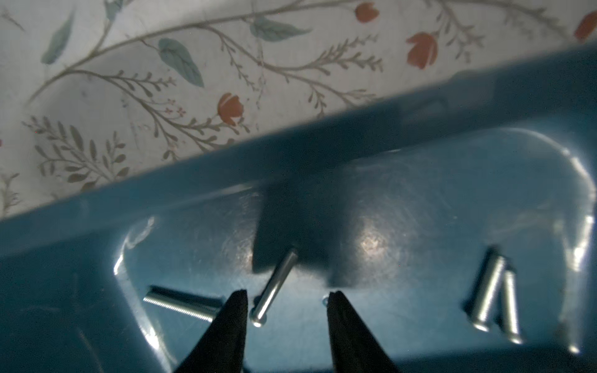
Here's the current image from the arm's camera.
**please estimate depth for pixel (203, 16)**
8.4 centimeters

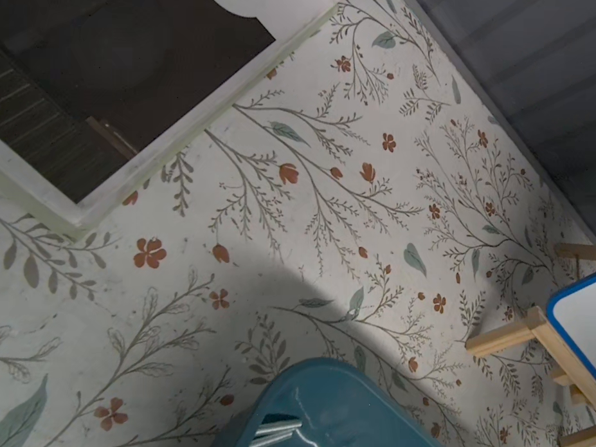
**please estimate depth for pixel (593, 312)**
29.8 centimeters

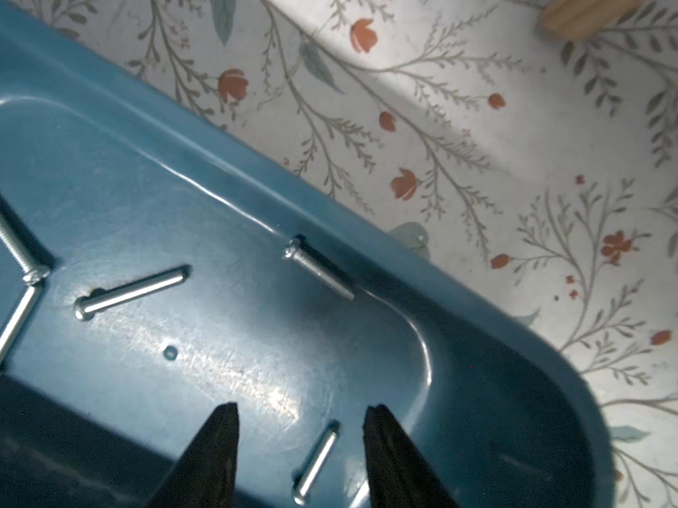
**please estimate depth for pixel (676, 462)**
17.5 centimeters

